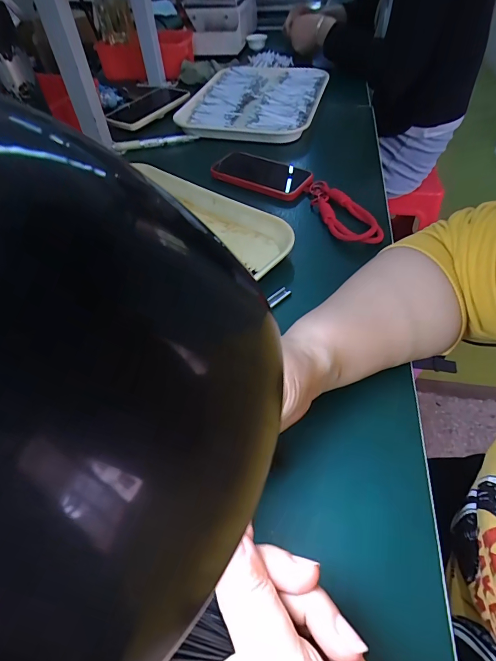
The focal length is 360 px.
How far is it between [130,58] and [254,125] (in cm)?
41.8

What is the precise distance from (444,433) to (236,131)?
995mm

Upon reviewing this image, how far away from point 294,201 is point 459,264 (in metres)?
0.257

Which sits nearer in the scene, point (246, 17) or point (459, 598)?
point (459, 598)

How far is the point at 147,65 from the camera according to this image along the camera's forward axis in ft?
2.506

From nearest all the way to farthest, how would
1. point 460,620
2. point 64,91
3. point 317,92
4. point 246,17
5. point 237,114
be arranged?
point 460,620
point 64,91
point 237,114
point 317,92
point 246,17

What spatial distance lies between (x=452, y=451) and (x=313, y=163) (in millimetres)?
881

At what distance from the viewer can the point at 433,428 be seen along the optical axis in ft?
3.508

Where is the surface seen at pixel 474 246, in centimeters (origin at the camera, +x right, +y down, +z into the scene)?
(15.9, -5.9, 24.9)

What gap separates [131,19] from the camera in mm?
713

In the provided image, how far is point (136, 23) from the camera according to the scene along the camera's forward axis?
0.710 metres

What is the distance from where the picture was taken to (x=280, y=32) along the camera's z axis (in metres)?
1.060

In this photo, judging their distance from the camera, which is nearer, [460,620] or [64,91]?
[460,620]

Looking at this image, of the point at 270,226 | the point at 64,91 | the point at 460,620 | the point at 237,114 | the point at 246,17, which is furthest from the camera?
the point at 246,17

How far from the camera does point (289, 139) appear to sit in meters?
0.570

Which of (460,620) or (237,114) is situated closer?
(460,620)

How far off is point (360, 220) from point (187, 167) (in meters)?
0.312

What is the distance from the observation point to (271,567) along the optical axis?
0.475 feet

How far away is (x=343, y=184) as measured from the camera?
973mm

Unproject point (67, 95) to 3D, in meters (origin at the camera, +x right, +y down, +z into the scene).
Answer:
(-0.262, -0.340, 0.516)

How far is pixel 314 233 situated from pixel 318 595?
35.5cm

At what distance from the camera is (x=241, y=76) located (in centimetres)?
74.6

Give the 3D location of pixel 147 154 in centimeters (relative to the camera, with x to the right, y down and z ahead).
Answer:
(-16.4, -28.6, 57.9)
